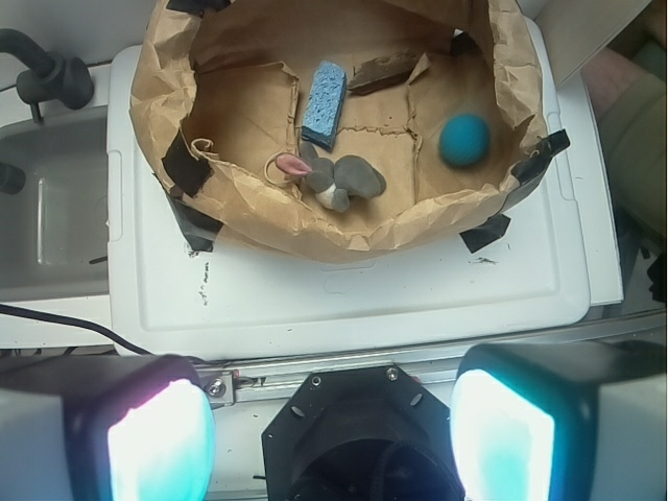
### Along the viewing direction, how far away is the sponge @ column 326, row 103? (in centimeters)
roughly 28.5 centimeters

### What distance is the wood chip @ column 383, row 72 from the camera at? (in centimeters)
roughly 29.5 centimeters

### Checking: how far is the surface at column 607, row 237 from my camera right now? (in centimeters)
roughly 28.8 centimeters

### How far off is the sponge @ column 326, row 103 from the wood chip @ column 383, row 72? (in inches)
roughly 2.4 inches

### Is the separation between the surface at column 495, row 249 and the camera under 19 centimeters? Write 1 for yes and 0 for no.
0

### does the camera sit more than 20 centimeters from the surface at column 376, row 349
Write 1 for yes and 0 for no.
1

